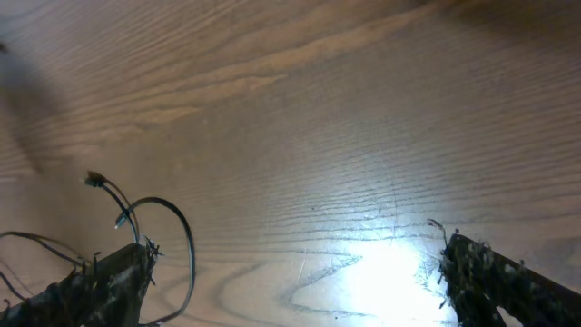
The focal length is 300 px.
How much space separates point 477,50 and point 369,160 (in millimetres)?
113

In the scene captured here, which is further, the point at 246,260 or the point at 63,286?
the point at 246,260

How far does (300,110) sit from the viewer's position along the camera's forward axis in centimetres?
27.4

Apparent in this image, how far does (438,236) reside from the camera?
24.4 centimetres

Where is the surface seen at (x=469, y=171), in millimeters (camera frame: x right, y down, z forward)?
(141, 7, 227)

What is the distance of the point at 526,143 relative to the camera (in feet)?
0.690

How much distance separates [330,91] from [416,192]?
112 mm

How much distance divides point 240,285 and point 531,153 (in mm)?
301

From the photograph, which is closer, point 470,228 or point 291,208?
point 470,228

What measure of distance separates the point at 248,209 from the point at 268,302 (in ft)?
0.350

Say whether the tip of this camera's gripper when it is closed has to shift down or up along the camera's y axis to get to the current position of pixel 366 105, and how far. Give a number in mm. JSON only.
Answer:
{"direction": "up", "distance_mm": 83}

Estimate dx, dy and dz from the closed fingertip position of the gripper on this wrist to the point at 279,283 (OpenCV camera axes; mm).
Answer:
(-9, 95, 220)

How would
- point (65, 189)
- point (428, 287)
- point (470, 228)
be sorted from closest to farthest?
point (470, 228), point (428, 287), point (65, 189)

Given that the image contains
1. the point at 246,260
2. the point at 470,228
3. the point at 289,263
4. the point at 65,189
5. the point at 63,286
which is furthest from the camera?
the point at 65,189

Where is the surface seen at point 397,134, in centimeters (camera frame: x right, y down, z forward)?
(9.1, -2.3, 24.4)

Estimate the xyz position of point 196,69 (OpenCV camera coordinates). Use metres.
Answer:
(-0.097, -0.098, 0.311)

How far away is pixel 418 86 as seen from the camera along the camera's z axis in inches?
9.12

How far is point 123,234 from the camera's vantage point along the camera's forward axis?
403 mm

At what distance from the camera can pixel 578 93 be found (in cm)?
19.5

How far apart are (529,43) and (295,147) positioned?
19.1 centimetres

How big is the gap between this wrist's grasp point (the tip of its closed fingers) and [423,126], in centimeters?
18.9

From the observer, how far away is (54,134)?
1.406 ft

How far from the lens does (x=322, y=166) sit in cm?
27.4

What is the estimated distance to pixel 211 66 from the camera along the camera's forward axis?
30.3cm

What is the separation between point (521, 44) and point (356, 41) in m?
0.115

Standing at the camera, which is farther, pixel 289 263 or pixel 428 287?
pixel 289 263

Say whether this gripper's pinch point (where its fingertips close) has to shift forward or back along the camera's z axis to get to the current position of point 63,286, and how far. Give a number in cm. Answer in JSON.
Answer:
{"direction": "back", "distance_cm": 2.9}
